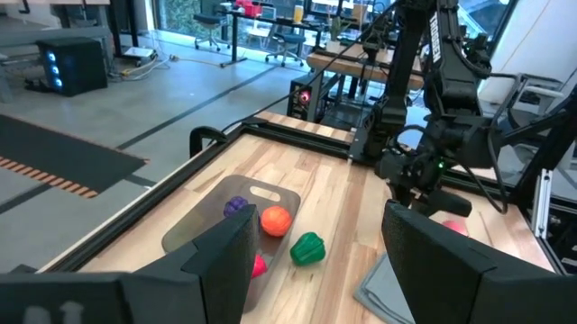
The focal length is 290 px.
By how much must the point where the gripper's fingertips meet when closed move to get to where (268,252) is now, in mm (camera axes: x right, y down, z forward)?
(-48, 124, 368)

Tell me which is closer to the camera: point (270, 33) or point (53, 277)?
point (53, 277)

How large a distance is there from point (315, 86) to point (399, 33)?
74.59 inches

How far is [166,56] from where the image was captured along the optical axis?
4669 mm

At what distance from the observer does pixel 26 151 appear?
2.073m

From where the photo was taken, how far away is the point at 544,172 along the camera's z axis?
0.650 metres

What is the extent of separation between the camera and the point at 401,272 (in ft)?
0.295

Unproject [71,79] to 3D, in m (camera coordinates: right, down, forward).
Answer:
(-2.255, -0.876, 2.961)

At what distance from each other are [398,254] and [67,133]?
295.2 cm

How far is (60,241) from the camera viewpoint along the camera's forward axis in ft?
4.769

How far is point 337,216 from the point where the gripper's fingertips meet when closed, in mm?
487

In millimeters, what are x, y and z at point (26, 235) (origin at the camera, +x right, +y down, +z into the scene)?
(-1339, 357, 1461)

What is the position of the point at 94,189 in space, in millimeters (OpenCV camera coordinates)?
(-1244, 155, 1825)

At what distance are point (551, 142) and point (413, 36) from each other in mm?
381

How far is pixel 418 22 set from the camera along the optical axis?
59.9cm

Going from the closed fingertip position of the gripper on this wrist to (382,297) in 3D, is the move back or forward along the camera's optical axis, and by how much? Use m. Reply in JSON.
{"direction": "forward", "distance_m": 0.311}

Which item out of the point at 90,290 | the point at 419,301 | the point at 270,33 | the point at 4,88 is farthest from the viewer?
the point at 270,33

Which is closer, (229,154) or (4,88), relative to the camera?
(229,154)

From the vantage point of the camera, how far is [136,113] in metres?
2.847

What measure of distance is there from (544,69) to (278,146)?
194.73 inches

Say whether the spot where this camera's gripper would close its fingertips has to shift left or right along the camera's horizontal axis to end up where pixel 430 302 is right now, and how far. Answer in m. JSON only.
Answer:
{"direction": "right", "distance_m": 0.026}

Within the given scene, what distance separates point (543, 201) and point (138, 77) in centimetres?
415.6

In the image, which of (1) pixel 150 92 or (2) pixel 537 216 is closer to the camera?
(2) pixel 537 216

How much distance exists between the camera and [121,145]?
2.308 meters

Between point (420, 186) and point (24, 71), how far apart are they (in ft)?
14.198

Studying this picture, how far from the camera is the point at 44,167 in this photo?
6.389 ft

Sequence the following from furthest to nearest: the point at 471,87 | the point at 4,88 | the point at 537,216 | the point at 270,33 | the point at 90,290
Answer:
the point at 270,33 → the point at 4,88 → the point at 537,216 → the point at 471,87 → the point at 90,290
